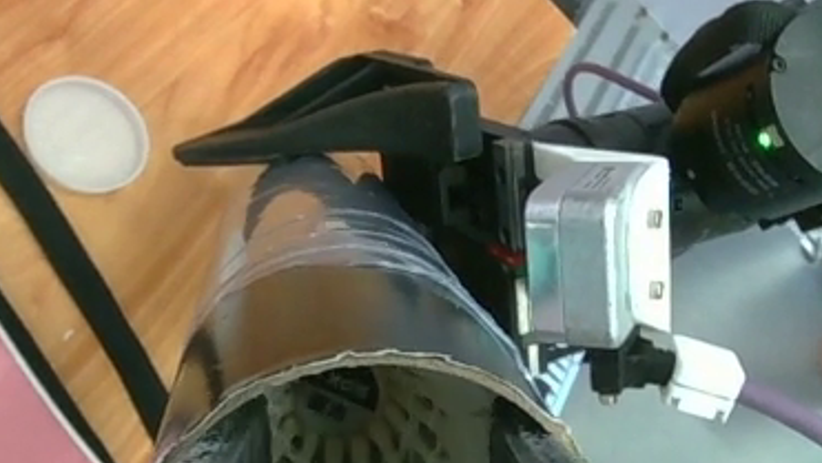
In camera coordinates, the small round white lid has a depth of 50.7 cm.
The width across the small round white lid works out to 6.4 cm.
